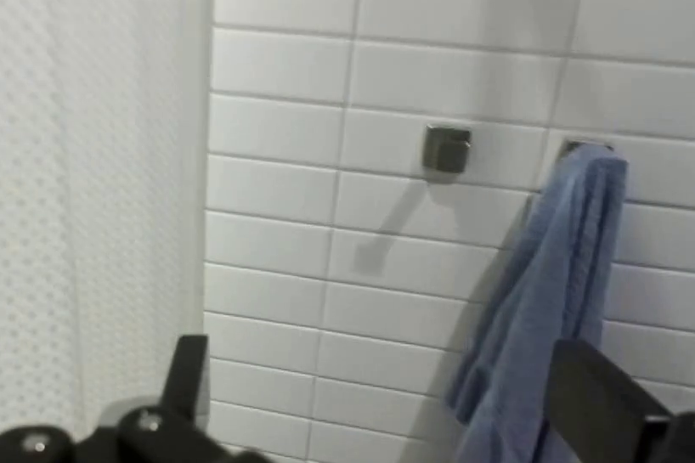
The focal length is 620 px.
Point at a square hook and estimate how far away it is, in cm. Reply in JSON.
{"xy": [446, 148], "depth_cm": 83.2}
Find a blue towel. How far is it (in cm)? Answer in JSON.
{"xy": [537, 323], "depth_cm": 78.6}
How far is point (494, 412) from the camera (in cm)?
83.8
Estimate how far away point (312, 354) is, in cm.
101.9
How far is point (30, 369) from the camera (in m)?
0.31
